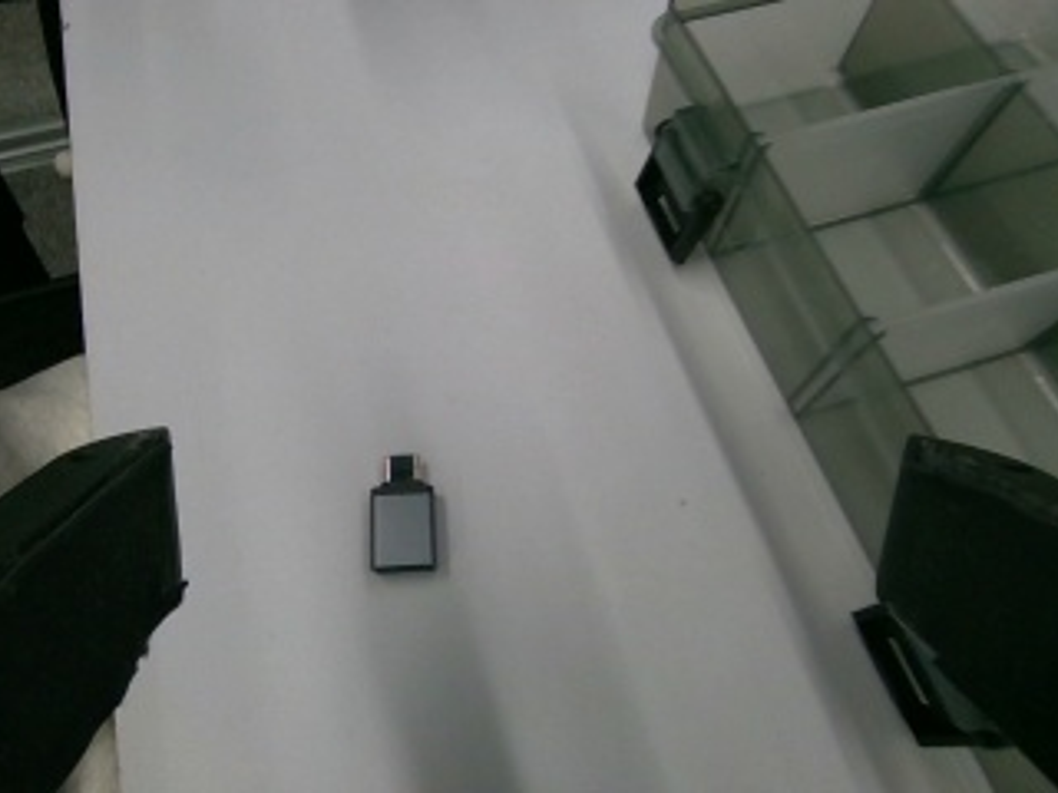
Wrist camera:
1. Quick check: width of the small grey USB adapter?
14 mm.
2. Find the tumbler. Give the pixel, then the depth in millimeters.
Tumbler not found.
